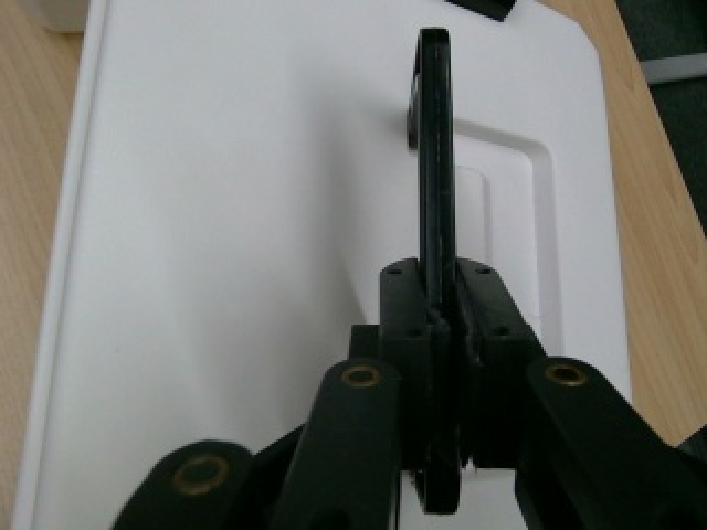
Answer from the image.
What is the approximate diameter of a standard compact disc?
About 12 centimetres
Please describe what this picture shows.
The picture shows a black gripper grasping a slim, dark object over a white panel with a recessed area, which rests on a wood-grain table.
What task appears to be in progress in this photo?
The gripper appears to be holding a thin, dark object upright above a white surface.
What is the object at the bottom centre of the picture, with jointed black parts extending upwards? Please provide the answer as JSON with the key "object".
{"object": "robot gripper"}
Tell me the distance from the viewpoint to the point at (x=261, y=221). (in cm) Roughly is fine. Spell it out.
eighteen centimetres
how far behind pixel (x=403, y=334), depth-wise, is pixel (x=23, y=133)? (in cm) Roughly is fine. Spell it out.
fifteen centimetres
The point at (x=431, y=166) from pixel (x=23, y=133), distance? (in cm) Roughly is fine. Spell it out.
twenty-two centimetres
Between the point at (x=431, y=166) and pixel (x=703, y=272), what's closest to the camera?
the point at (x=431, y=166)
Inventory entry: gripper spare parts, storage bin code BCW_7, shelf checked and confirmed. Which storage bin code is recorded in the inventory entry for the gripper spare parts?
The recorded storage bin code is BCW_7.
